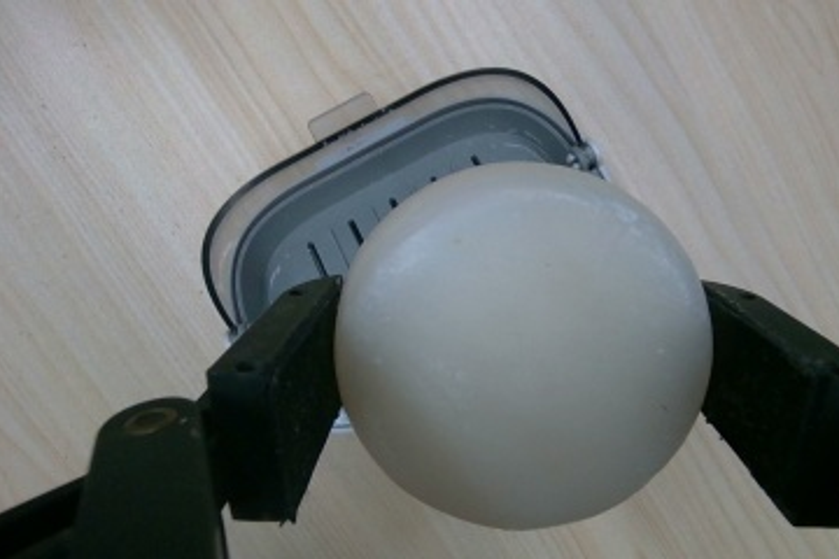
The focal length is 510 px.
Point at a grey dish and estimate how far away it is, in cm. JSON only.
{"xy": [315, 220], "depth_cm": 19.0}
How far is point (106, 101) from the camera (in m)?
0.190
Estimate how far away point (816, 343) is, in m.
0.075
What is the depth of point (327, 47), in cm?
19.6
